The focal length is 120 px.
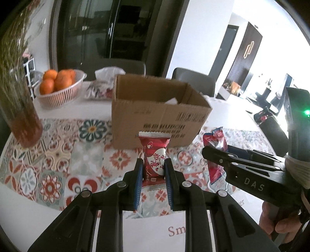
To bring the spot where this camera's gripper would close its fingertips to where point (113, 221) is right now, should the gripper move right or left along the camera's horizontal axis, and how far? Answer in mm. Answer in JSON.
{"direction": "left", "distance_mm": 19}

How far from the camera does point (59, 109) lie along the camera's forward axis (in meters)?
0.357

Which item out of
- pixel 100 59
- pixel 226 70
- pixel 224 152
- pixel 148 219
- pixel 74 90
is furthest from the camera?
pixel 226 70

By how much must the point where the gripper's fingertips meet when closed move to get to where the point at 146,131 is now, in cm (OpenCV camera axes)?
(-1.7, -3.7, 14.4)

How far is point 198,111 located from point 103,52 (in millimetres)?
1459

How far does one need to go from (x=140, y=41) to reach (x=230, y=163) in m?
3.255

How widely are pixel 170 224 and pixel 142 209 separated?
7.7 centimetres

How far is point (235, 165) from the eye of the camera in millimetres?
84

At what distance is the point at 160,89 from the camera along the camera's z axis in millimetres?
360

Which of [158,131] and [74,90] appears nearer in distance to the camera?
[158,131]

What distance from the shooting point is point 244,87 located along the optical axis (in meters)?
2.395

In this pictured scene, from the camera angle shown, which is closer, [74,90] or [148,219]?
[148,219]

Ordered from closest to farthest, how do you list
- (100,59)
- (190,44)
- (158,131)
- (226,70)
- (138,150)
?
(158,131) → (138,150) → (100,59) → (190,44) → (226,70)

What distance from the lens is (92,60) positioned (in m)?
0.492

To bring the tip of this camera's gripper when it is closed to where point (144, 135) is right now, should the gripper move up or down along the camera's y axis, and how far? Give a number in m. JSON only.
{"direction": "up", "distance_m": 0.031}

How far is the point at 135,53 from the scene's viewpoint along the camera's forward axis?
2.586 meters

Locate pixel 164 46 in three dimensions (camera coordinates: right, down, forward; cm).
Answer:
(14.6, -111.6, 126.4)

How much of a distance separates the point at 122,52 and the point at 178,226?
335.4cm

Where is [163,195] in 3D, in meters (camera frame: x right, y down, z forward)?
(0.022, 0.151, 0.254)

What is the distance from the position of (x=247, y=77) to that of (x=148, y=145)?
3.531 metres

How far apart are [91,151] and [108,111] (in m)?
0.172

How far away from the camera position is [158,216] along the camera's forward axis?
0.217 meters

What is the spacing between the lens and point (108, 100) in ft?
1.485

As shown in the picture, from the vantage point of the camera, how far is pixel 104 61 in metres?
0.511

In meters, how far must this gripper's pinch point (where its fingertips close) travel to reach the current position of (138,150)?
0.201

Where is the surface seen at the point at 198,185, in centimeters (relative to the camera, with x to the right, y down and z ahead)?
(12.5, 14.7, 28.8)

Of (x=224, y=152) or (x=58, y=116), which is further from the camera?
(x=58, y=116)
